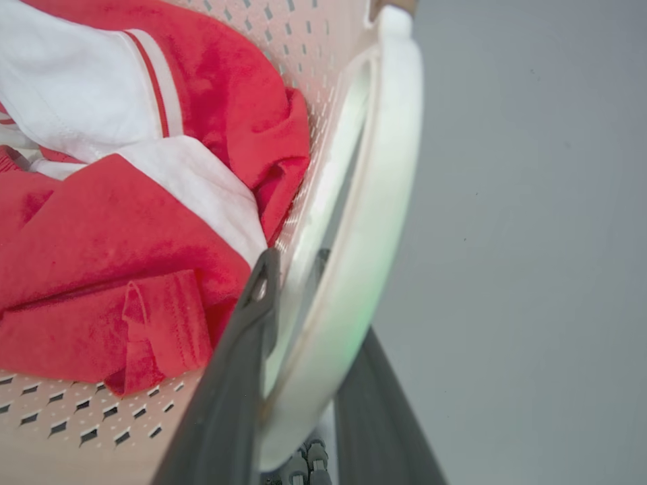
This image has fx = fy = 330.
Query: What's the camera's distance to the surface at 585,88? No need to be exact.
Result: 0.46m
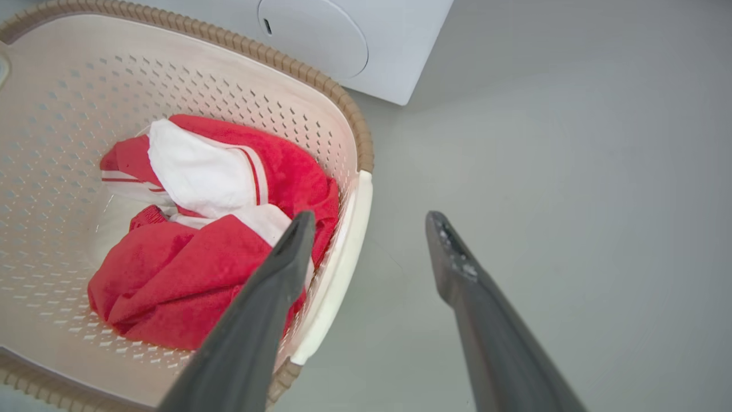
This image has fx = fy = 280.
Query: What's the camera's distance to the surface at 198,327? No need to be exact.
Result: 0.23m
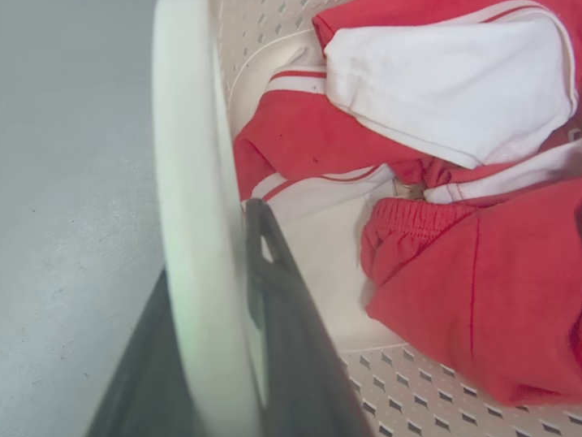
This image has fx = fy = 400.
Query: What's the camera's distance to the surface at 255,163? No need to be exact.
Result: 0.24m
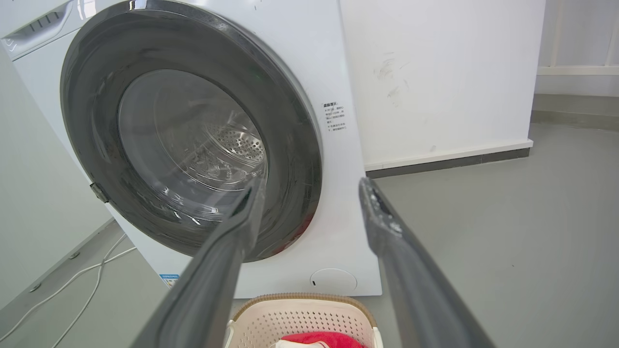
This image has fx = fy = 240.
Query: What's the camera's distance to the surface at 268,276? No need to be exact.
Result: 0.62m
